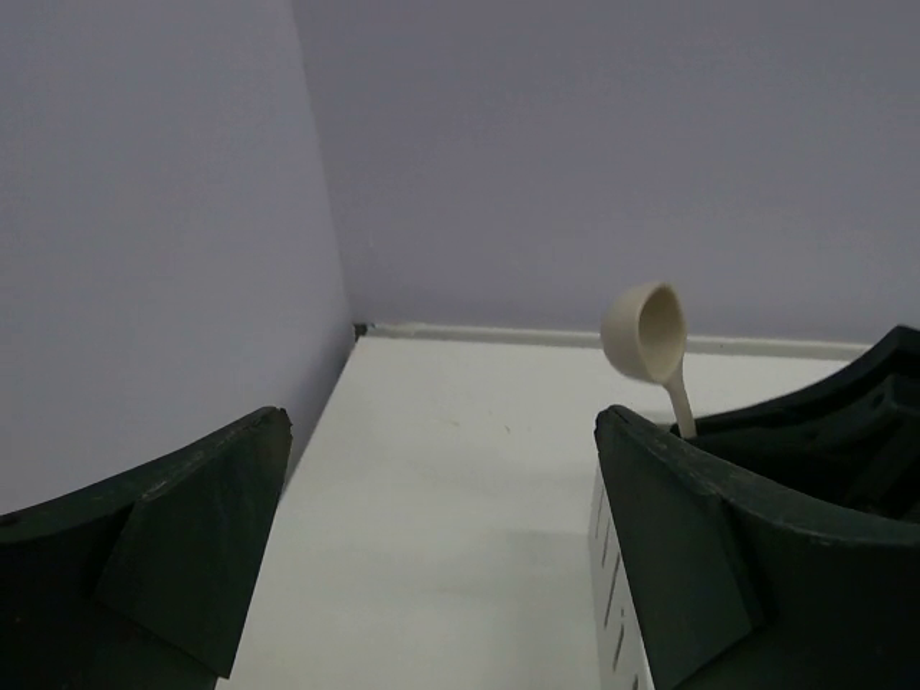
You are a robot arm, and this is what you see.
Projected onto the approach axis, the distance from the fingertips to the slim beige plastic spoon comes to 0.092 m.
I need to move sideways to line up with the slim beige plastic spoon, and the move is 0.090 m right.
